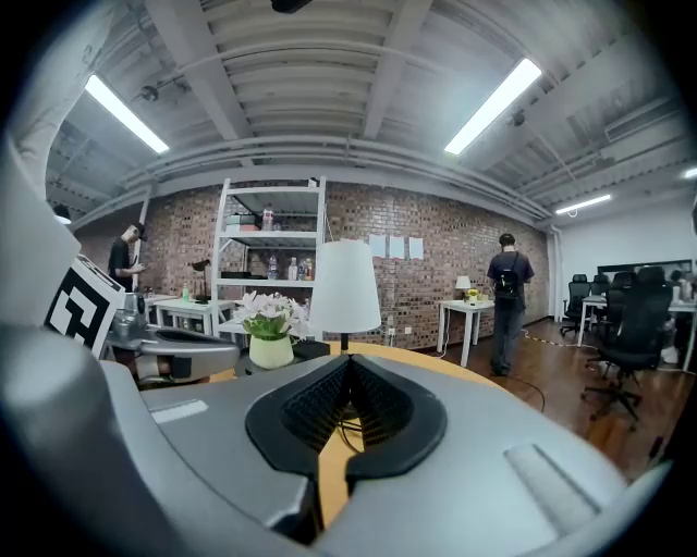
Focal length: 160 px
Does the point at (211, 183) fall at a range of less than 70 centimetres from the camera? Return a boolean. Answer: false
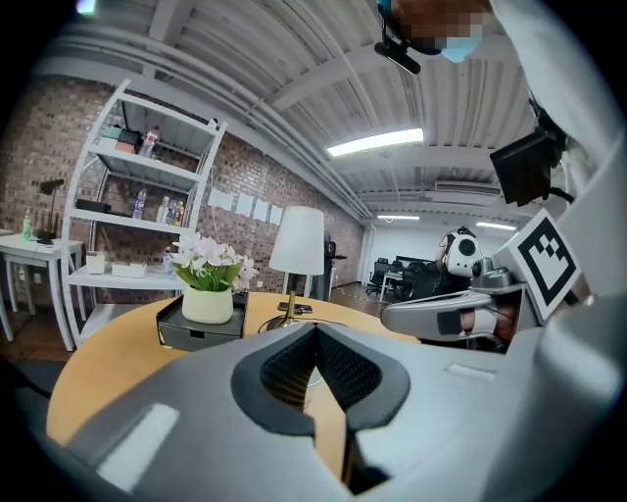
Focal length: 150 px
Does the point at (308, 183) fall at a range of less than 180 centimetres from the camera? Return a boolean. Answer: false
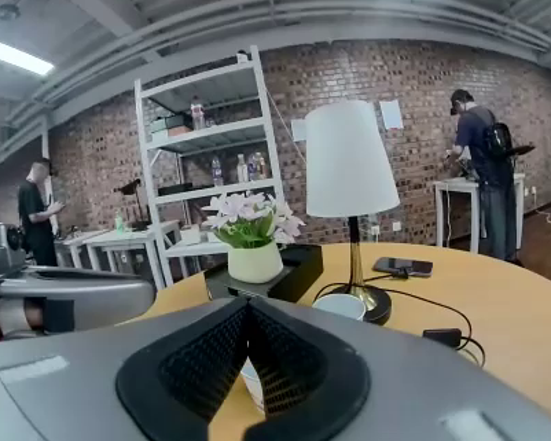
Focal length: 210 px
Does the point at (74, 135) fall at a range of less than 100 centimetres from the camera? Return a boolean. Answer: false
